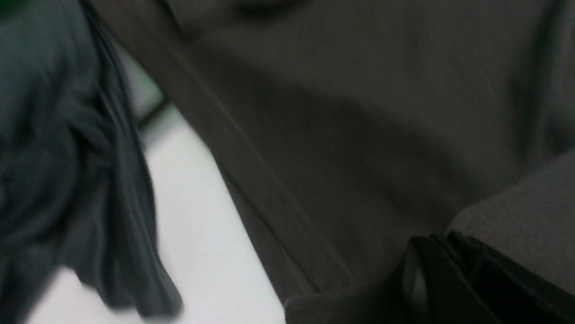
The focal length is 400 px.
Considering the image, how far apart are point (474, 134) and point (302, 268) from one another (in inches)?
4.62

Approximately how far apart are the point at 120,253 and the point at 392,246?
0.153 metres

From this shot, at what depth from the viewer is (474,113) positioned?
8.58 inches

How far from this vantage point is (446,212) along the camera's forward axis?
21.4cm

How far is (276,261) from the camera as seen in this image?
23.4 cm

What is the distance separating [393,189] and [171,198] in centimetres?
13.1

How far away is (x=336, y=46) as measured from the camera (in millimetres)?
232

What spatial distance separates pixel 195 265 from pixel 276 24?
149mm

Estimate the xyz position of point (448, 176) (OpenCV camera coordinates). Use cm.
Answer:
(8.4, 0.5, 21.6)

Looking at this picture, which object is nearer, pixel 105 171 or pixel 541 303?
pixel 541 303

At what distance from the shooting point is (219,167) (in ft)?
0.795

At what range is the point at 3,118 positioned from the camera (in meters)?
0.210

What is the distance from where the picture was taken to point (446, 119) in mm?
219

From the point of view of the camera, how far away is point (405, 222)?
0.715 ft

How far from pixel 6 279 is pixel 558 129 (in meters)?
0.320

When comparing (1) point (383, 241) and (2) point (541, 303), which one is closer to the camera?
(2) point (541, 303)

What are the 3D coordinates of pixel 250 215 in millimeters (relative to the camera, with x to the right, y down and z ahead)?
(-23, 28, 238)

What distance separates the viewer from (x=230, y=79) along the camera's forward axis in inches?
9.47

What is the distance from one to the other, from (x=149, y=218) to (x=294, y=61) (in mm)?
123

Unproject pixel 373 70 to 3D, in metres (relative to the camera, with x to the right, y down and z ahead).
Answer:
(0.047, -0.054, 0.228)

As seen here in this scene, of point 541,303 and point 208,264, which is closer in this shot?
point 541,303
